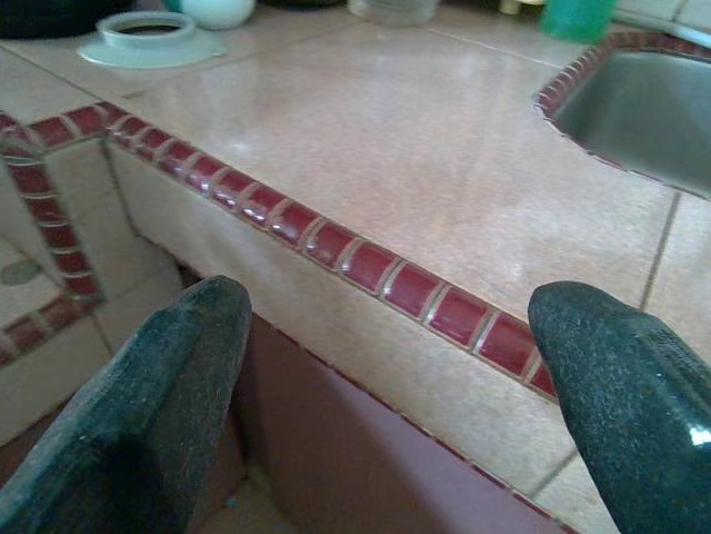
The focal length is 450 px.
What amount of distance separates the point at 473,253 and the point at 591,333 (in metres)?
0.127

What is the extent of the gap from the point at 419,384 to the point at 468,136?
16.4 cm

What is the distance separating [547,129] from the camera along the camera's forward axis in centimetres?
30.2

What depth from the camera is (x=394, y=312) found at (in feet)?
0.633

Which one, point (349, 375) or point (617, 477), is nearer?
point (617, 477)

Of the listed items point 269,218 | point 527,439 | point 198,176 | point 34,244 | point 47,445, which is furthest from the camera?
point 34,244

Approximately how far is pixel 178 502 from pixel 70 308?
0.962ft

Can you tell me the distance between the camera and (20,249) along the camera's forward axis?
0.328 meters

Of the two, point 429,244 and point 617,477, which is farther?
point 429,244

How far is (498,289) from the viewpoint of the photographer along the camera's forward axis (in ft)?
0.620

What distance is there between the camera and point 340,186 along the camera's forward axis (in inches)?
9.36

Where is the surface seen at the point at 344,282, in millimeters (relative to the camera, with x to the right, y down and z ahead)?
(-6, 9, 203)

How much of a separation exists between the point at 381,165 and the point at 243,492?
2.667ft

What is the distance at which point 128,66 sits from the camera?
32.7cm

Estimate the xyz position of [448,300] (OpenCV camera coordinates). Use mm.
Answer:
(37, 16, 184)

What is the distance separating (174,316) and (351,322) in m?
0.149

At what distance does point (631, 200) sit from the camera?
0.244m

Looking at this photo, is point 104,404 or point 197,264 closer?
point 104,404

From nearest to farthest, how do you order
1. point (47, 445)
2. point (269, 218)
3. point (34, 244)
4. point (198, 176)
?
point (47, 445), point (269, 218), point (198, 176), point (34, 244)

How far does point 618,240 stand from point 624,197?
44 millimetres

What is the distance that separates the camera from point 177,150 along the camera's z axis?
0.252 meters

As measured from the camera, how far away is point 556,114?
332mm

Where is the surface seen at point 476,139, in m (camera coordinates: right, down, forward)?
(0.075, -0.079, 0.284)
